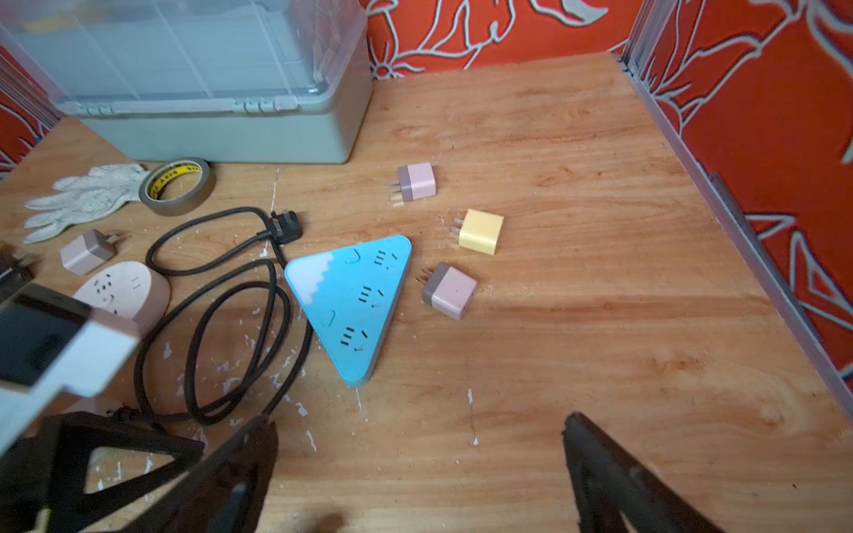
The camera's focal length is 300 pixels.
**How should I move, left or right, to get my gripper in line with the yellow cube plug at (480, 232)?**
right

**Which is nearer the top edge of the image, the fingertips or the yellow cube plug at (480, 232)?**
the yellow cube plug at (480, 232)

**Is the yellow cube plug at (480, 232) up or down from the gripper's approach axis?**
down

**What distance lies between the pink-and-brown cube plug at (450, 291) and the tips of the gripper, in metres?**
0.211 metres

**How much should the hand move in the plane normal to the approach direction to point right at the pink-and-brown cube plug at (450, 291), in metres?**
right 0.032 metres and down 0.074 metres

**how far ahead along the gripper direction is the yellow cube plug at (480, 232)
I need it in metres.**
0.250 metres

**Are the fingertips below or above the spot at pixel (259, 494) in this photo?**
above

